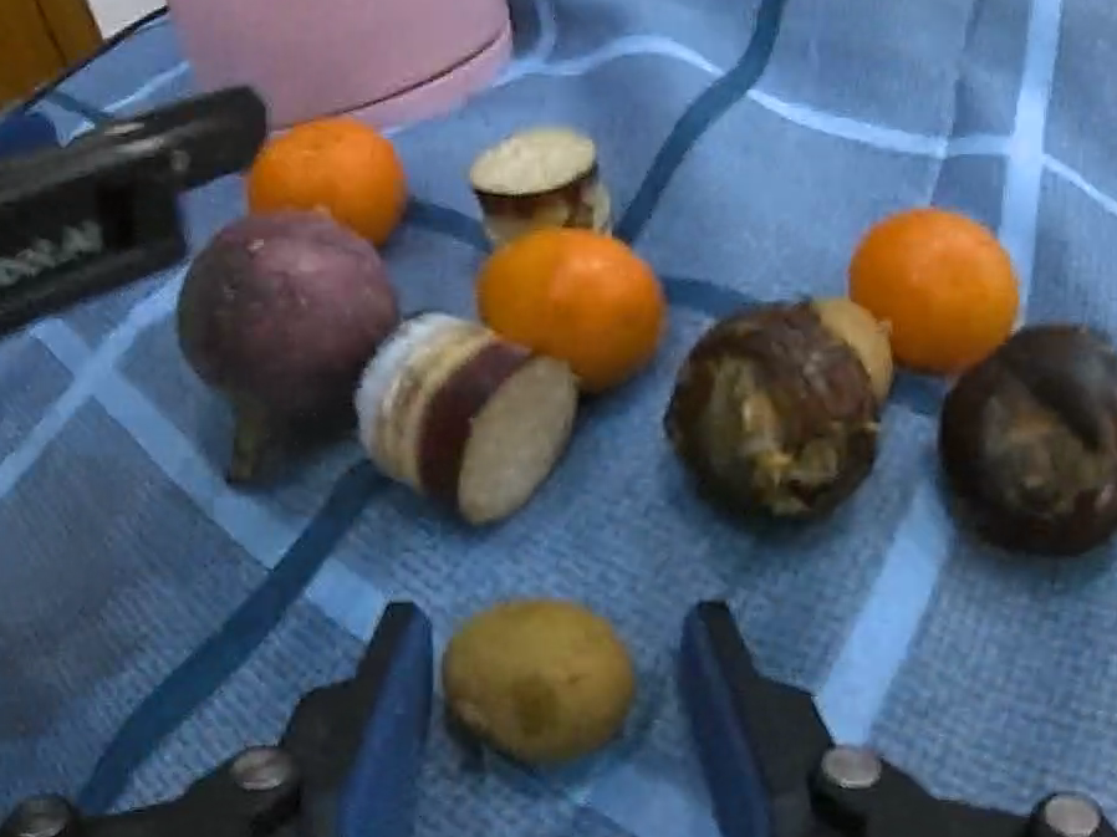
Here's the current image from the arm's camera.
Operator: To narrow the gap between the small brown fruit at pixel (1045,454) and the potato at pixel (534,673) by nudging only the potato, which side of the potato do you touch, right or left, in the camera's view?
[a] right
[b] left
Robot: b
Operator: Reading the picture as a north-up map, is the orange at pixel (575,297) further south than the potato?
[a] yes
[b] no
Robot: b
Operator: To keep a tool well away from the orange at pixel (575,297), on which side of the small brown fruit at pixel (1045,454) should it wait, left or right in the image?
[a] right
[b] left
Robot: a
